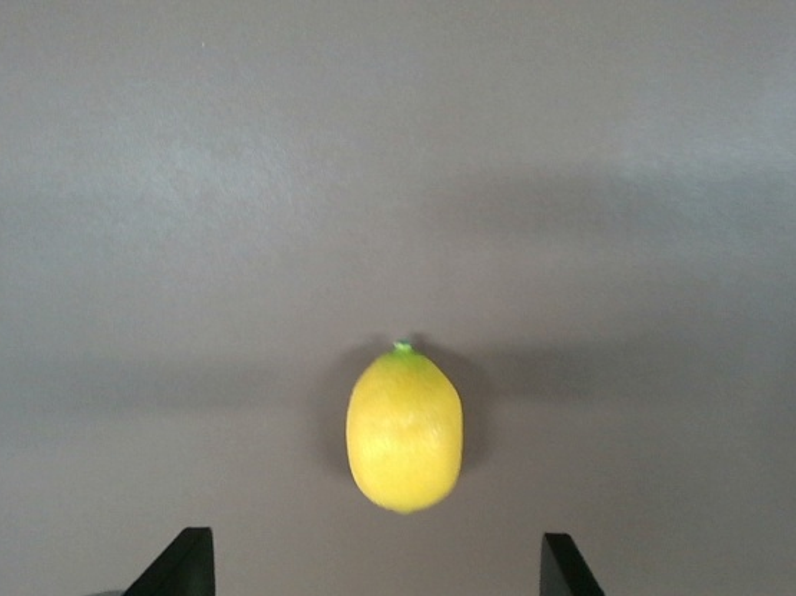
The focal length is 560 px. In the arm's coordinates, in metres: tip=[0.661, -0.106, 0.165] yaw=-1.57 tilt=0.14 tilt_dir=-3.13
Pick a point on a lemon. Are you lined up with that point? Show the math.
Lemon: pixel (405, 431)
Spot straight below the gripper: (391, 423)
Gap right in the image ≈ 0.006 m
Gap up in the image ≈ -0.004 m
Image right, in the arm's axes = (cos(yaw), sin(yaw)) = (cos(-1.57), sin(-1.57)) = (0.001, -1.000)
Image up, in the arm's axes = (-sin(yaw), cos(yaw)) = (1.000, 0.001)
Move = gap right · image right + gap up · image up = 0.006 · (0.001, -1.000) + (-0.004) · (1.000, 0.001) = (-0.004, -0.006) m
Target = tip + move = (0.661, -0.106) + (-0.004, -0.006) = (0.657, -0.112) m
Distance to move = √((-0.004)² + (-0.006)²) = 0.007 m
Lined up (within 0.02 m)? 0.007 < 0.02, so yes
